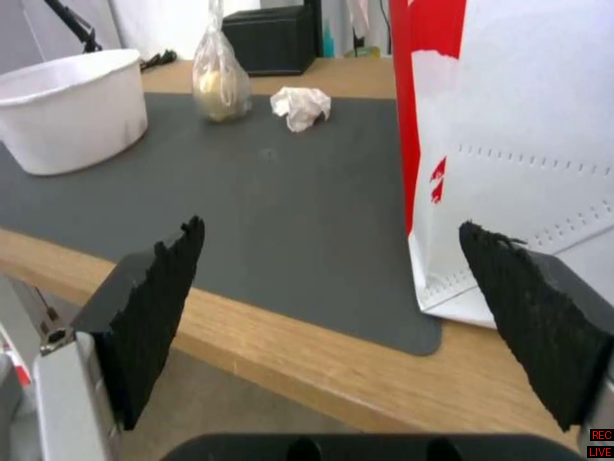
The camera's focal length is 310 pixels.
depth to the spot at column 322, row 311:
24.1 cm.
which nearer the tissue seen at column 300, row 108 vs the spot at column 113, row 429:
The spot at column 113, row 429.
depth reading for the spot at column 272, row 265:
28.2 cm.
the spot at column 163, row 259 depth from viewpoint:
9.6 cm.
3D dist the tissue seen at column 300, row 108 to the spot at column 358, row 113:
9.8 cm.
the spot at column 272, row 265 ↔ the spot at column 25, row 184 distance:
40.1 cm.
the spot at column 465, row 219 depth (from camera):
18.5 cm.
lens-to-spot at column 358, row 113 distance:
50.1 cm.
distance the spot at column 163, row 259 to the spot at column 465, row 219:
16.6 cm.
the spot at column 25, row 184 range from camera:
43.0 cm.
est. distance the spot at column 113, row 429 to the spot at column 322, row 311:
17.9 cm.
